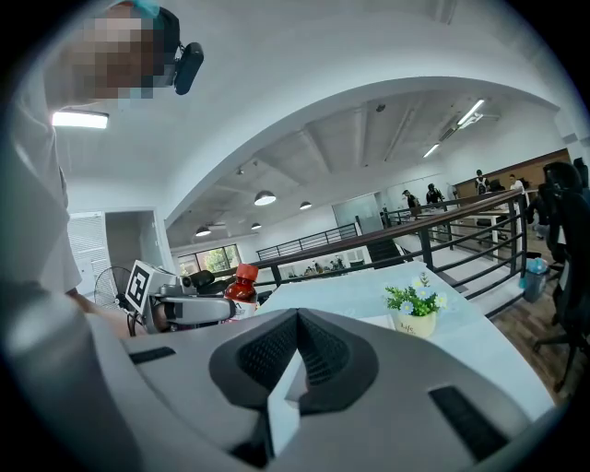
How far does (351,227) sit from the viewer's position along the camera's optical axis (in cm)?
590.6

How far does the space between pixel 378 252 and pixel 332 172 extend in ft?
11.91

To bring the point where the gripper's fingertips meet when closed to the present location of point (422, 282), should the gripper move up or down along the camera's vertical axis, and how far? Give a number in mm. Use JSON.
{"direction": "down", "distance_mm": 67}

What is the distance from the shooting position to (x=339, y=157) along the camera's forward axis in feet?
14.63

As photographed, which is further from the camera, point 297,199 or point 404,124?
point 297,199

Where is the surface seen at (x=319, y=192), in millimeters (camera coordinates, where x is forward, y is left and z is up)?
(5797, -976, 1963)

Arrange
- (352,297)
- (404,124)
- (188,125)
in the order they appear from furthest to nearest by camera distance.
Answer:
(404,124)
(188,125)
(352,297)

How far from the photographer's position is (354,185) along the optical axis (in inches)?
214.36

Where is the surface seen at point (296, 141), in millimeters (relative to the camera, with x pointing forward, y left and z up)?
(3203, 11, 2506)

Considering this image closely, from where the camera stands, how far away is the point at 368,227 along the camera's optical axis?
5.68m

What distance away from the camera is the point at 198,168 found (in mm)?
1527

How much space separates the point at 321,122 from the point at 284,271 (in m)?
5.36

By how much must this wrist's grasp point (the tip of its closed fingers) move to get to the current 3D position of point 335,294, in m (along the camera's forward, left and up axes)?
(0.630, -0.222, -0.268)

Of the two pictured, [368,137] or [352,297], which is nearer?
[352,297]

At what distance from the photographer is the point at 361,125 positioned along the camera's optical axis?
9.579 ft

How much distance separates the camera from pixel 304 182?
210.97 inches

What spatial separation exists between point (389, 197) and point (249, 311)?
664.8 centimetres

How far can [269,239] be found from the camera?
22.154ft

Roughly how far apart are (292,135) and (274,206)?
11.518ft

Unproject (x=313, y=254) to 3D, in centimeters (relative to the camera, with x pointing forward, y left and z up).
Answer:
(115.1, -14.3, -14.5)

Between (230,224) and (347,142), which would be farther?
(230,224)

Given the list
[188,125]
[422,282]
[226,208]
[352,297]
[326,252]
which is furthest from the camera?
[226,208]

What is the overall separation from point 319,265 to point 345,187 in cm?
345.2

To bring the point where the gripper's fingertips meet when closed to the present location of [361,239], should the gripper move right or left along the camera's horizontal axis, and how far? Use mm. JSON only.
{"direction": "right", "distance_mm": 497}

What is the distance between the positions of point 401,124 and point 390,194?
2.94 metres

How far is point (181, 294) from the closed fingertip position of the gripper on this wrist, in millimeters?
183

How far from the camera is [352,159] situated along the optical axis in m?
4.69
